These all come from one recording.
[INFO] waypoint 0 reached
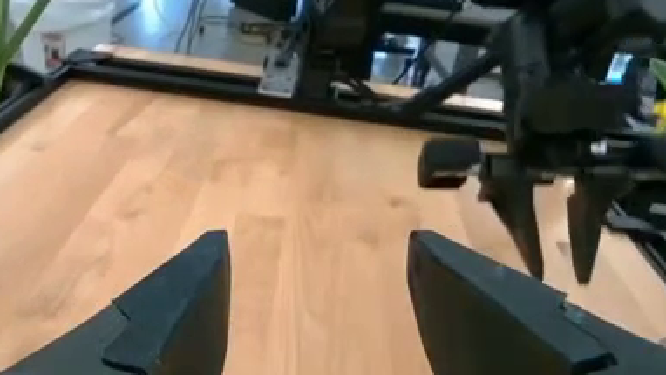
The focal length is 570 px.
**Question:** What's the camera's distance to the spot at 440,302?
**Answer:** 93 millimetres

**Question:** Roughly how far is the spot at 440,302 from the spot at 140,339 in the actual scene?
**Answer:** 48 millimetres

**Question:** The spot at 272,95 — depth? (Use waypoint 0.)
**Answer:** 831 millimetres

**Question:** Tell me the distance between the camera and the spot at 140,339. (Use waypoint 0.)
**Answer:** 64 millimetres

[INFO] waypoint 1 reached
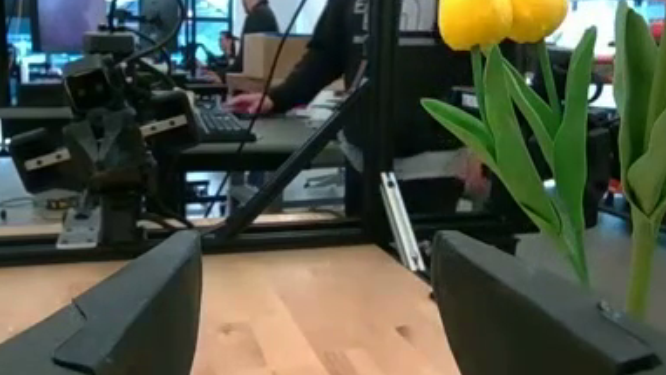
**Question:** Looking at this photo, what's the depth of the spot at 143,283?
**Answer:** 79 millimetres

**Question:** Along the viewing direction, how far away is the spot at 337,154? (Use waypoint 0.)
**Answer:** 736 millimetres

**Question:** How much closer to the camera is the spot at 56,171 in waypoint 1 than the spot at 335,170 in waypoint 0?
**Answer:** 132 millimetres

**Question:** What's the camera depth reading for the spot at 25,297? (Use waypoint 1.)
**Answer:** 605 millimetres

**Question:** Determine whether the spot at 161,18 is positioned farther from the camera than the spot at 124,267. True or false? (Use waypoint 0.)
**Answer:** true

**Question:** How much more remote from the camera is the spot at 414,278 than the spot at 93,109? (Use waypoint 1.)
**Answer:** 175 millimetres

